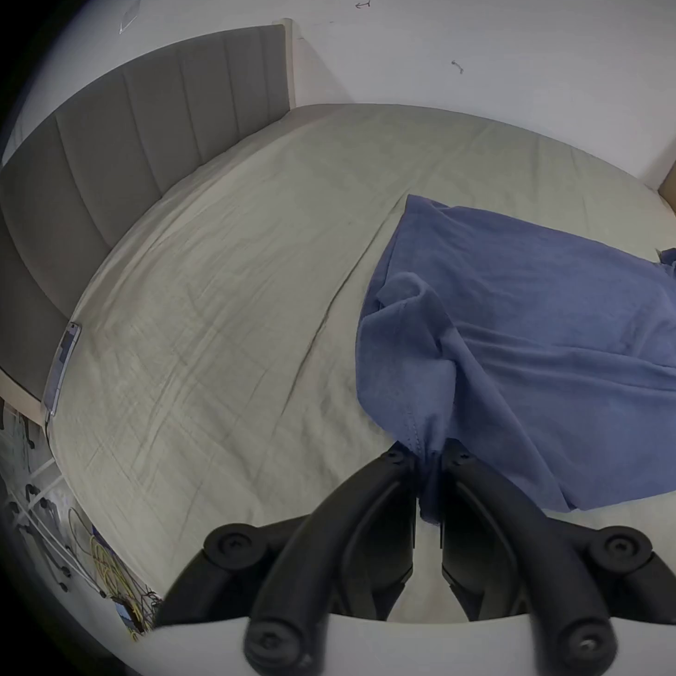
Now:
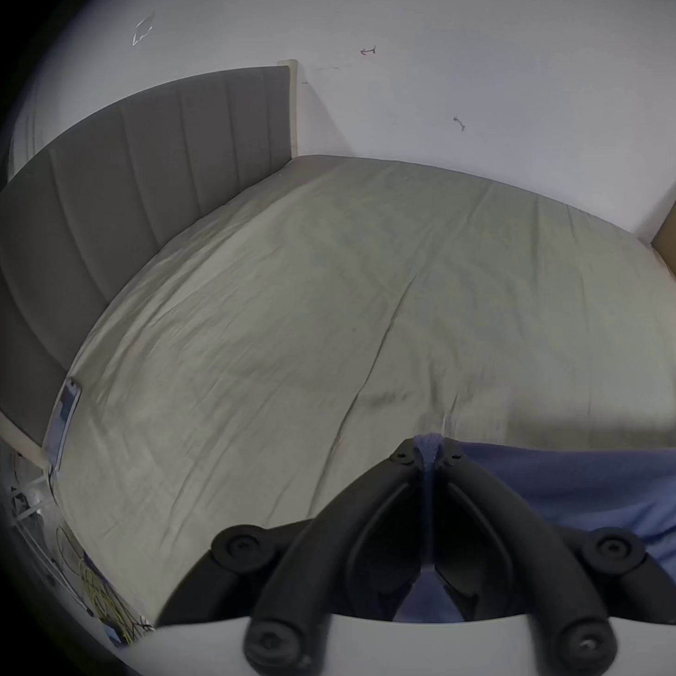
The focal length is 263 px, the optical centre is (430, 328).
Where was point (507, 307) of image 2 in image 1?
[506, 211]
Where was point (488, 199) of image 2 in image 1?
[488, 133]
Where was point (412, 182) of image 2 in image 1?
[411, 119]
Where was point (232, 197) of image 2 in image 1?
[231, 146]
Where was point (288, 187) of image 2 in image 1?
[287, 130]
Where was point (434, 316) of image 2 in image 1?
[431, 213]
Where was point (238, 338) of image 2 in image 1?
[235, 243]
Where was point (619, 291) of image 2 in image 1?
[623, 218]
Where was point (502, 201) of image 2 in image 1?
[502, 136]
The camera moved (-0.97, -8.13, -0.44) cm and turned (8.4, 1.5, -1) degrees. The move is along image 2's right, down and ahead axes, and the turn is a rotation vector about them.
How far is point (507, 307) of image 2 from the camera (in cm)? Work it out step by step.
Same point in image 1: (506, 211)
Lens distortion: too large to triangulate
Depth ≈ 36.5 cm
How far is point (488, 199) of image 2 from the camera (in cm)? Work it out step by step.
Same point in image 1: (488, 133)
Lens distortion: too large to triangulate
Depth ≈ 64.7 cm
